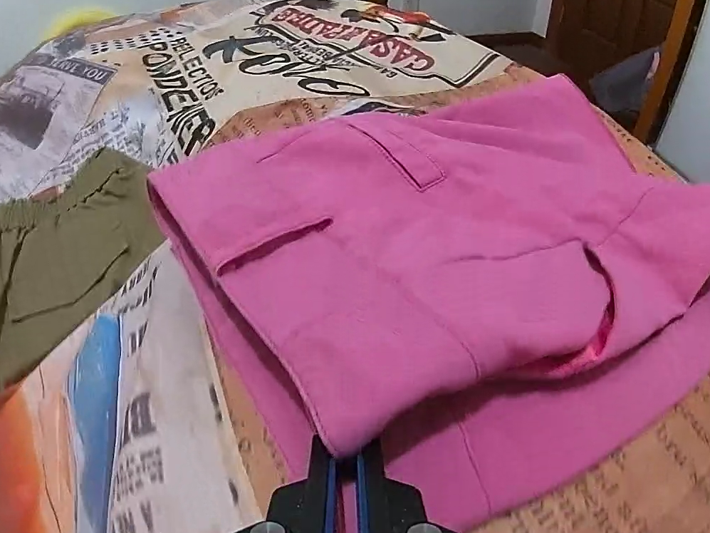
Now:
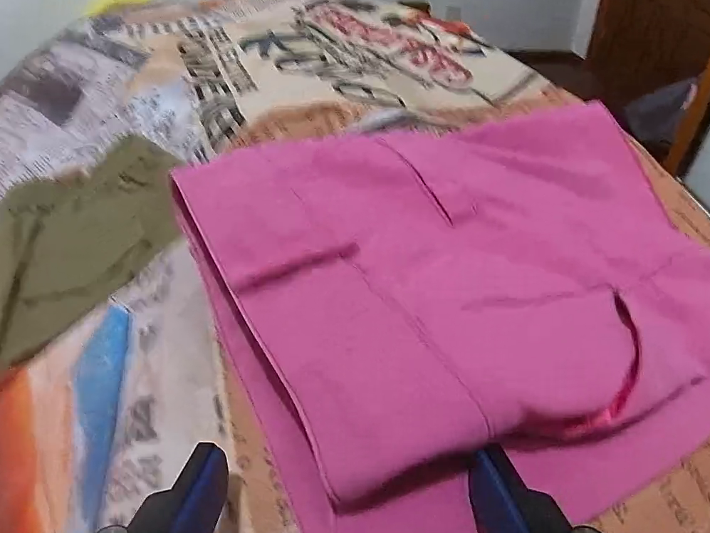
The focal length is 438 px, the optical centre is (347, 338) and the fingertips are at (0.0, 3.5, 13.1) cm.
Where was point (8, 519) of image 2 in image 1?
out of view
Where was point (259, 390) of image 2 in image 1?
[251, 370]
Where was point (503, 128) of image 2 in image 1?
[468, 108]
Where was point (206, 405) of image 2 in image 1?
[203, 395]
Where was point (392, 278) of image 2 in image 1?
[369, 246]
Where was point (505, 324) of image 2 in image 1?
[481, 282]
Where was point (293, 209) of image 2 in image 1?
[268, 192]
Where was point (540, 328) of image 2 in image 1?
[516, 283]
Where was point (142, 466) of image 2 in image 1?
[144, 460]
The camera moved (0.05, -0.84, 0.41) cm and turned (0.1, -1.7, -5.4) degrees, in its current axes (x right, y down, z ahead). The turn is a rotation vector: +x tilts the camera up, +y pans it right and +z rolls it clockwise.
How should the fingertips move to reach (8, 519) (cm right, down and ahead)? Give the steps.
In image 1: out of view, so can't triangulate
Depth ~ 17.2 cm
Right of the camera ~ -18.7 cm
Down from the camera ~ 10.0 cm
Offset = (right, down, depth) - fingertips = (-18.7, 10.0, 17.2) - (0.0, 3.5, 13.1) = (-18.7, 6.5, 4.1) cm
Between the fingers? no
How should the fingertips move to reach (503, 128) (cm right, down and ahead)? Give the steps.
In image 1: (468, 108)
Lens distortion: too large to triangulate
Depth ~ 27.5 cm
Right of the camera ~ 11.2 cm
Down from the camera ~ -15.1 cm
Offset = (right, down, depth) - fingertips = (11.2, -15.1, 27.5) - (0.0, 3.5, 13.1) = (11.2, -18.6, 14.4) cm
Between the fingers? no
